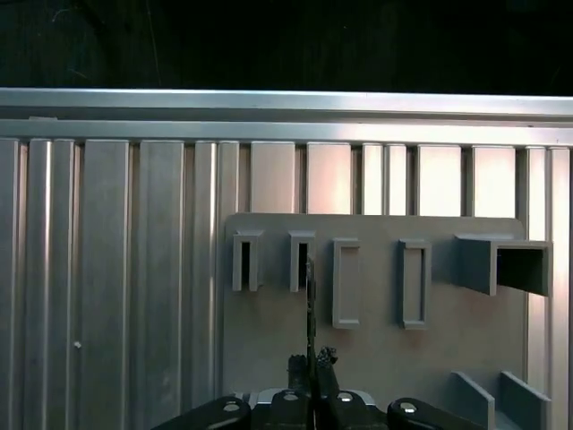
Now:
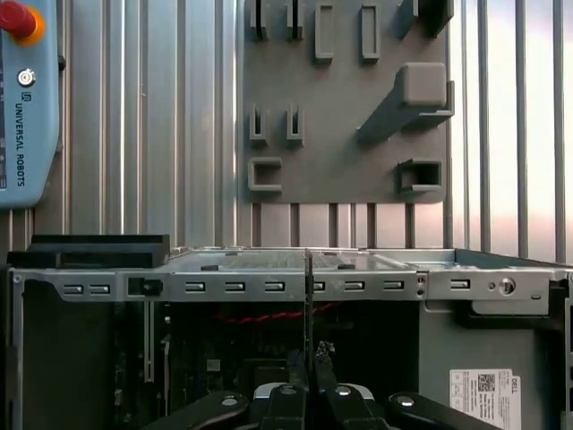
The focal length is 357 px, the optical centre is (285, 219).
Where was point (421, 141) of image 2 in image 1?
out of view
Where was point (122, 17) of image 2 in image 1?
[44, 237]
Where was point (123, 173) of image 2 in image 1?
out of view
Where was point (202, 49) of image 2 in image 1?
[163, 290]
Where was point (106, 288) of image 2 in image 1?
out of view
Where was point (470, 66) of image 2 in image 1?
[556, 325]
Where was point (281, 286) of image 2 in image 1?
out of view
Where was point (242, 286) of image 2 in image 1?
out of view
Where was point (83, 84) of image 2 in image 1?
out of view
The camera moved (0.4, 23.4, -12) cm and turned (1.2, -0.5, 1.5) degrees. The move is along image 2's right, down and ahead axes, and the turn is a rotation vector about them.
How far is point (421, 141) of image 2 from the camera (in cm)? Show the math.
In image 1: out of view, so can't triangulate
Depth: about 36.2 cm
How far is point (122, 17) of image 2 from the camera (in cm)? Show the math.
In image 1: (44, 237)
Lens distortion: small
With the camera's turn undone = (44, 237) rotated by (-1.2, 0.5, -1.5) degrees = (49, 251)
Disparity in y = 251 - 17 = 234 px
Pixels from centre = 251 - 219 = 32 px
Depth = (focal length * move down - pixels from centre * move ahead) / disparity = (357 * 23.4 - 32 * (-12)) / 234 = (8353.8 - (-384)) / 234 = 8737.8 / 234 = 37.3 cm
